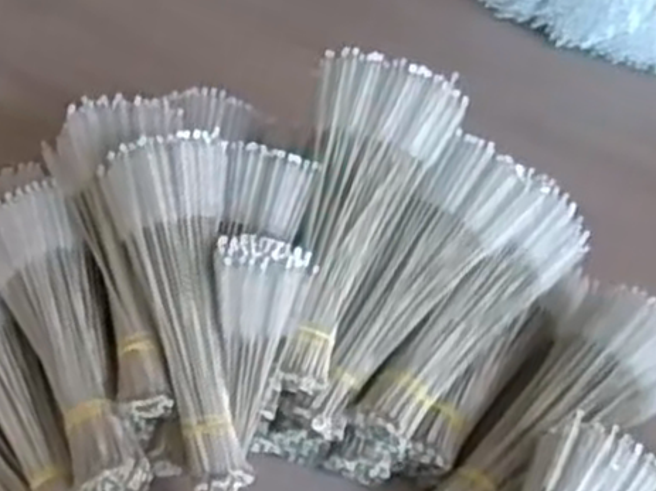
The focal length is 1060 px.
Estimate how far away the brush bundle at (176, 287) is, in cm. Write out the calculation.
Endpoints: (183, 129), (203, 490)
Physical size ≈ 24.9 cm
Apparent size = √((203 - 183)² + (490 - 129)²) = 362 px
Distance = focal length × physical size / apparent size = 1060 × 24.9 / 362 = 72.9 cm
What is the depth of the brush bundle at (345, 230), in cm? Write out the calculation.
Endpoints: (391, 59), (304, 406)
Physical size ≈ 25.0 cm
Apparent size = √((391 - 304)² + (406 - 59)²) = 358 px
Distance = focal length × physical size / apparent size = 1060 × 25.0 / 358 = 74.0 cm
